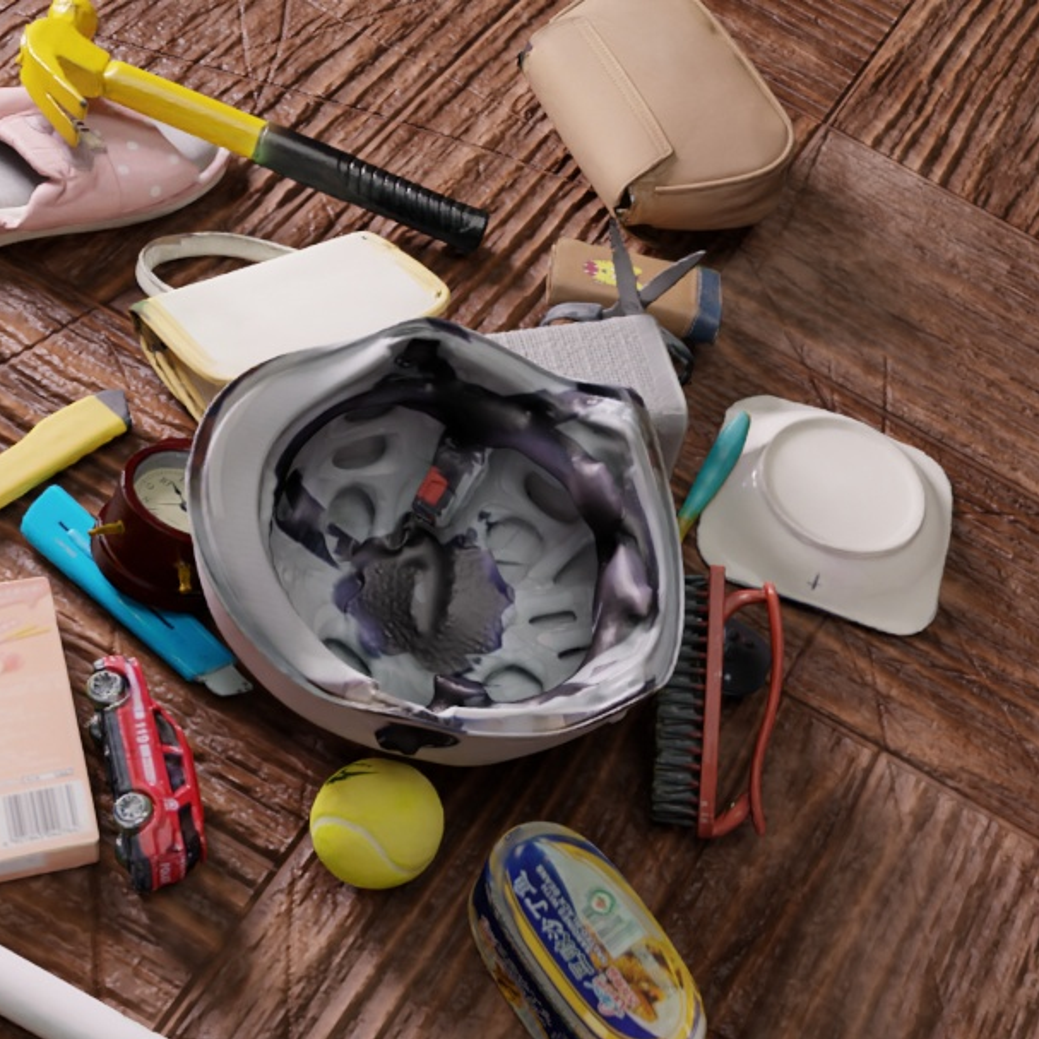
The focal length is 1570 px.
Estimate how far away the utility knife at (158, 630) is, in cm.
84.4
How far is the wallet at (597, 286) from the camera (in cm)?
104.2
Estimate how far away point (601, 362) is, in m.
0.901
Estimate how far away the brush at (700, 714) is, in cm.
86.2
